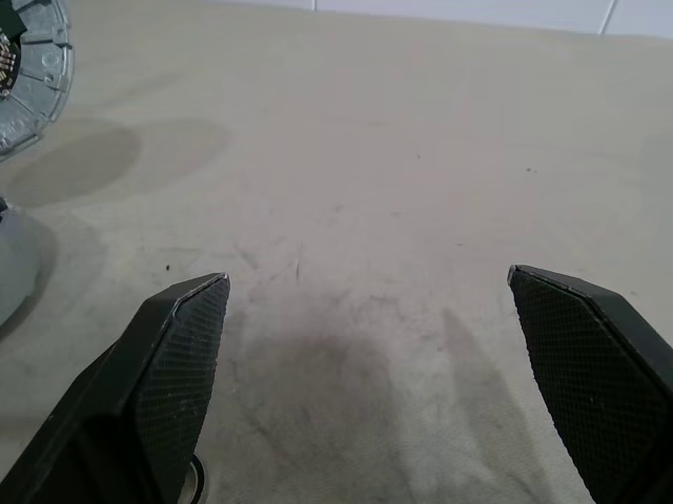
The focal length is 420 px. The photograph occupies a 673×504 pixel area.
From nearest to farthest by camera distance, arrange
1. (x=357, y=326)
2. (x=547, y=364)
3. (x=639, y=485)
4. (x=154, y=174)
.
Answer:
(x=639, y=485)
(x=547, y=364)
(x=357, y=326)
(x=154, y=174)

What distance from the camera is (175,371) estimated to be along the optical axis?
0.070m

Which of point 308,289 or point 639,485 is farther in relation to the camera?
point 308,289

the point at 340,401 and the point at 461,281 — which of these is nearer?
the point at 340,401

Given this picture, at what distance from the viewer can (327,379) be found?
0.122 metres

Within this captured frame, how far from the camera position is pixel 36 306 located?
5.53 inches

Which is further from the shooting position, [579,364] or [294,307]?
[294,307]

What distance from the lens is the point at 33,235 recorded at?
0.566 ft

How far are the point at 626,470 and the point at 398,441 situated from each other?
56mm

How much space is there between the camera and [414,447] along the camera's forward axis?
0.107 metres

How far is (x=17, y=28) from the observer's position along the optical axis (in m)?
0.152

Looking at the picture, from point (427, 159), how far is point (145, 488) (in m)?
0.204

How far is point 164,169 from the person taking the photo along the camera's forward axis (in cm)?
21.7

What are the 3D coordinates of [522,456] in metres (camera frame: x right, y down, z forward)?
(0.050, 0.053, 0.106)

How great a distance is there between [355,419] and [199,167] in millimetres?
159

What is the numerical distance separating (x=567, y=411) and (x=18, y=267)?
0.161 m

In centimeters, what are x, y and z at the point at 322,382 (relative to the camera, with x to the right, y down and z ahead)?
(-0.2, 3.8, 12.1)

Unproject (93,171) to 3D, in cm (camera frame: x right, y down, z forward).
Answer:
(-12.4, -4.3, 21.4)

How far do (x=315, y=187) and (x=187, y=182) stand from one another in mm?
64

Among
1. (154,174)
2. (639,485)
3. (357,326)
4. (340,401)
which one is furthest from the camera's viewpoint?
(154,174)

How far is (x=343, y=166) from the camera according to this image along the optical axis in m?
0.220

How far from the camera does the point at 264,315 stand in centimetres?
14.0

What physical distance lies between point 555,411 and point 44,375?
0.440 feet
